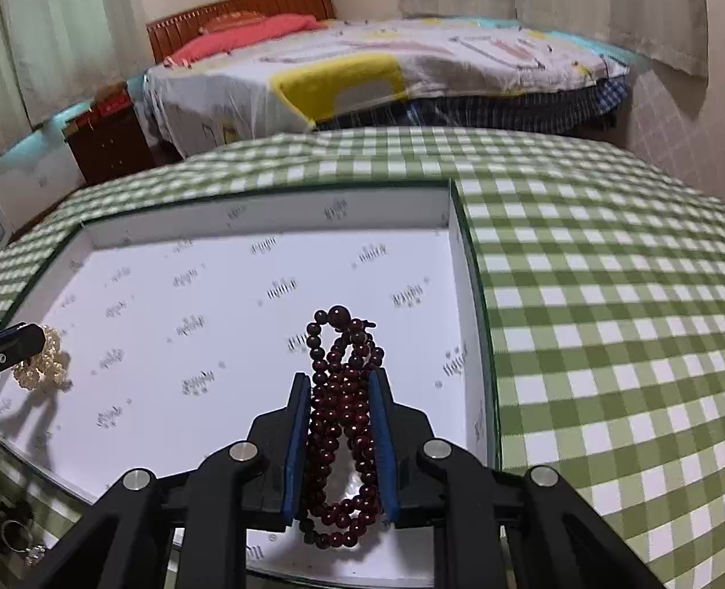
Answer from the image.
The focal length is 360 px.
[request] what depth is pixel (78, 423) at
A) 72mm B) 145mm
[reply] B
[request] For this image, determine the depth of pixel (177, 441).
A) 67mm B) 32mm C) 140mm D) 292mm
[reply] C
[request] Out of pixel (538, 514) and pixel (557, 161), which is closer in?
A) pixel (538, 514) B) pixel (557, 161)
[reply] A
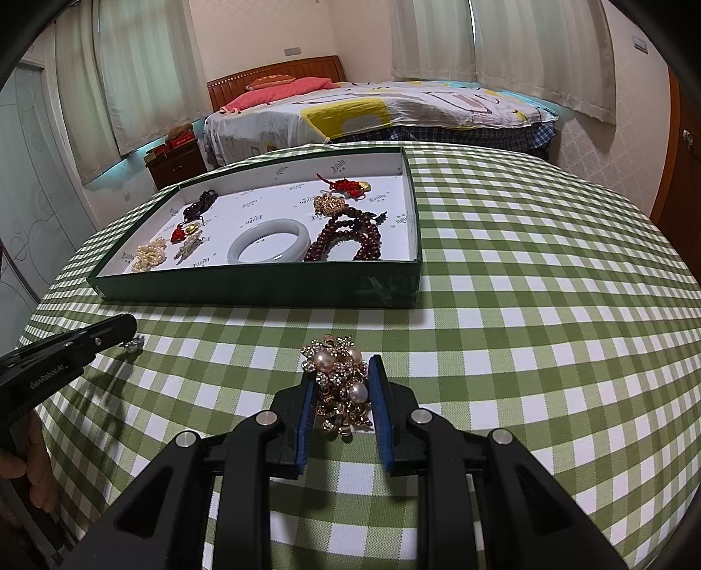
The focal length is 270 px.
[request] what depth is pixel (345, 481) at
A) 188mm B) 95mm C) 134mm D) 265mm
[reply] B
[request] For this image, determine the depth of pixel (339, 346).
A) 128mm B) 68mm
[reply] A
[request] Out of pixel (209, 414) and pixel (362, 111), which is closer in?
A) pixel (362, 111) B) pixel (209, 414)
[reply] B
